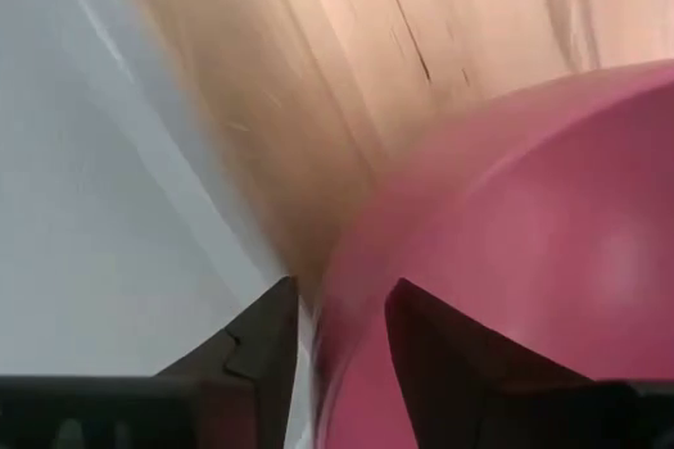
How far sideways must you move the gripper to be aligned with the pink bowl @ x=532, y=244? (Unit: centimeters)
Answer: My estimate is 6.8 cm right.
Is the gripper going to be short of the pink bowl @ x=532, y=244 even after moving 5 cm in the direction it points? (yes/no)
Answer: no
